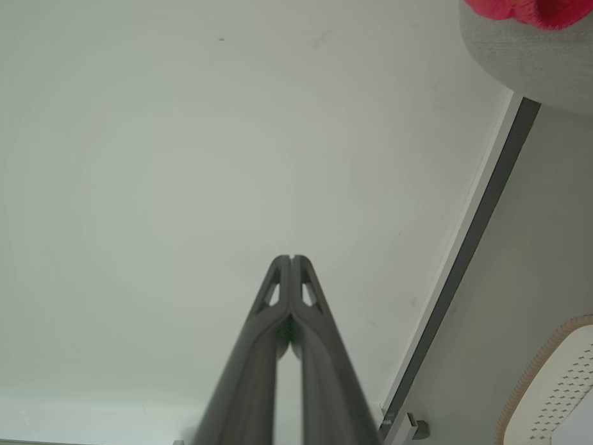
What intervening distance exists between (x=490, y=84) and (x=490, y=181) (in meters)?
0.189

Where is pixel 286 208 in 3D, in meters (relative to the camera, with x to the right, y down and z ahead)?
(-0.024, -0.029, 0.657)

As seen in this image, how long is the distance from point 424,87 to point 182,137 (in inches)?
17.57

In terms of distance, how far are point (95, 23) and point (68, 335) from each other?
0.728 metres

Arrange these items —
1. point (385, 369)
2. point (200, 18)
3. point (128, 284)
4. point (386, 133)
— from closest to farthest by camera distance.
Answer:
point (200, 18) → point (386, 133) → point (128, 284) → point (385, 369)

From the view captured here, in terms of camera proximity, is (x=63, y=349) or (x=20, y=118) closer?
(x=20, y=118)

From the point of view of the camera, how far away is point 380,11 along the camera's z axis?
515 mm

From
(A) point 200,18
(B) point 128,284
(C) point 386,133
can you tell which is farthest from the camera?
(B) point 128,284

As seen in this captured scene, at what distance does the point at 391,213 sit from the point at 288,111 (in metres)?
0.303

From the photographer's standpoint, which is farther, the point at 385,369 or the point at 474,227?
the point at 385,369

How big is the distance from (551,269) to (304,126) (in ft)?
1.674

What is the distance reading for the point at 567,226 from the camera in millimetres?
519

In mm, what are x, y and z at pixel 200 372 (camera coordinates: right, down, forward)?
(-280, 435, 867)

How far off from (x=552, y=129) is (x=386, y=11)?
1.211ft

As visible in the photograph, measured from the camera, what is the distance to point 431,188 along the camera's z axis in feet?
2.161

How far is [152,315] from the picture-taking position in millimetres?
766

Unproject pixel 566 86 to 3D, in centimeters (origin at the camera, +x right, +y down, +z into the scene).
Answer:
(20.3, -10.3, 23.4)

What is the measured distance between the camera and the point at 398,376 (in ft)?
2.990

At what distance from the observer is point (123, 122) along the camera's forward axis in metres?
0.565

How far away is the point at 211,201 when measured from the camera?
2.103 ft

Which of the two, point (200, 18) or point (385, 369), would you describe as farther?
point (385, 369)

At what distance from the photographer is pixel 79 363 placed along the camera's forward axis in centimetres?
82.3

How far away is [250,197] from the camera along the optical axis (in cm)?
64.2
